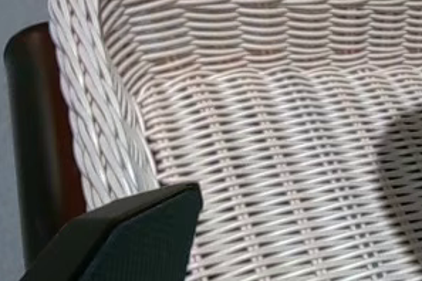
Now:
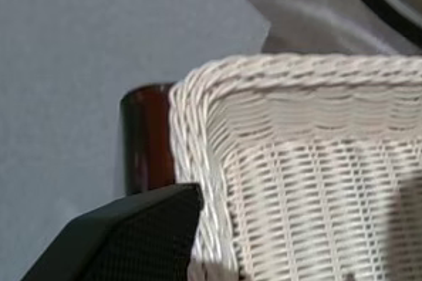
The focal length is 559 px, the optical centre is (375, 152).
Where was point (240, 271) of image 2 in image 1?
hidden
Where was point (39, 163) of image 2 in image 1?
out of view
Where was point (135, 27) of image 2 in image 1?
hidden
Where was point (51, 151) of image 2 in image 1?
out of view
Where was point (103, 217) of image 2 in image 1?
on the gripper
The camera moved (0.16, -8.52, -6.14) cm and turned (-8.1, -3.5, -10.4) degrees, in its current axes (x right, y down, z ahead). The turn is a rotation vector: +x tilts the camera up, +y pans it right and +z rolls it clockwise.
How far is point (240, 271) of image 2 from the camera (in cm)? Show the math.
Match in image 1: hidden, so can't triangulate
Depth by eye ~ 30.3 cm
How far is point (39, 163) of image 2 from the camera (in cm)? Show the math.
Match in image 1: out of view, so can't triangulate
Depth by eye ~ 59.5 cm
